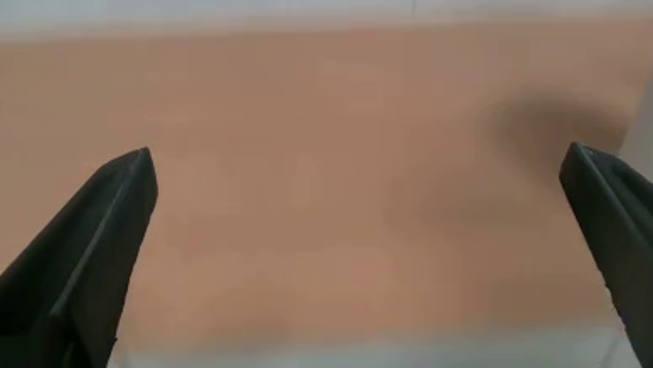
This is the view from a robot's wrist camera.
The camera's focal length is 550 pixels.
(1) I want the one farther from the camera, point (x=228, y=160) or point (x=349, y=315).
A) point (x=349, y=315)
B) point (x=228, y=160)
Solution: B)
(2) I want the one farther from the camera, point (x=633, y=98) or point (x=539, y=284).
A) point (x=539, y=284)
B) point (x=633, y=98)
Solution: B)
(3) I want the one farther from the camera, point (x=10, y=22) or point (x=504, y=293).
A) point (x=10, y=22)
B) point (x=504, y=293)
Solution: A)
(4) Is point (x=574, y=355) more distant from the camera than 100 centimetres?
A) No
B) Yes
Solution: A)
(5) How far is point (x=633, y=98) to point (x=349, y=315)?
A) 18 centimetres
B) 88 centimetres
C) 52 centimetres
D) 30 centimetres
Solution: C)
